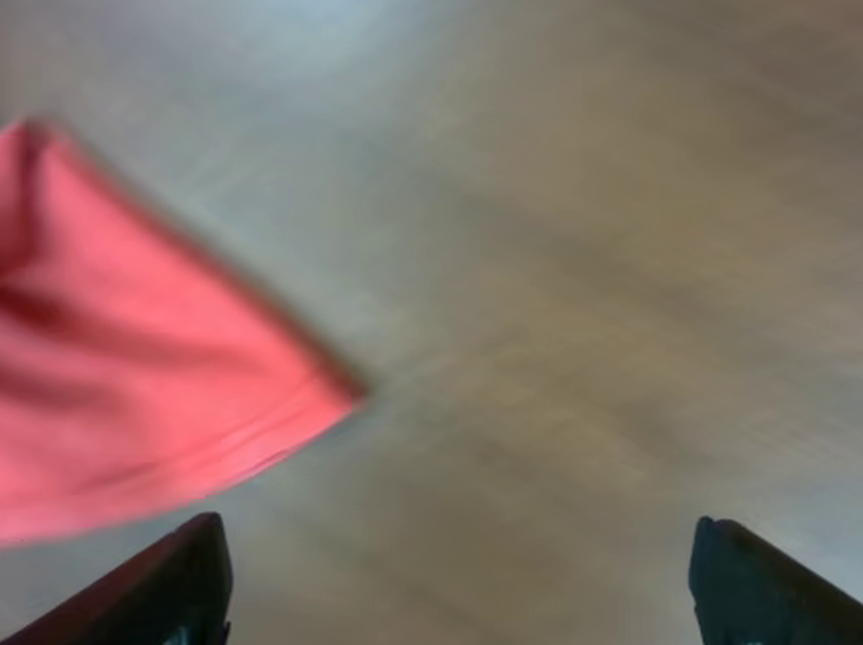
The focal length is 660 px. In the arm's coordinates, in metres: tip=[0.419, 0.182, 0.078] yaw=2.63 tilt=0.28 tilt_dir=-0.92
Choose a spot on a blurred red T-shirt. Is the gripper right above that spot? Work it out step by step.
Blurred red T-shirt: at (55, 368)
Spot straight below the gripper: (559, 337)
Offset right in the picture ≈ -0.176 m
Offset up in the picture ≈ -0.031 m
Picture right, in the arm's axes = (cos(yaw), sin(yaw)) = (cos(2.63), sin(2.63)) = (-0.872, 0.490)
Picture up, in the arm's axes = (-sin(yaw), cos(yaw)) = (-0.490, -0.872)
Move = offset right * picture right + offset up * picture up = -0.176 * (-0.872, 0.490) + (-0.031) * (-0.490, -0.872) = (0.169, -0.059) m
Target = tip + move = (0.419, 0.182) + (0.169, -0.059) = (0.588, 0.123) m
Distance to move = sqrt(0.169^2 + (-0.059)^2) = 0.179 m
Lined up (within 0.02 m)? 0.179 >= 0.02, so no
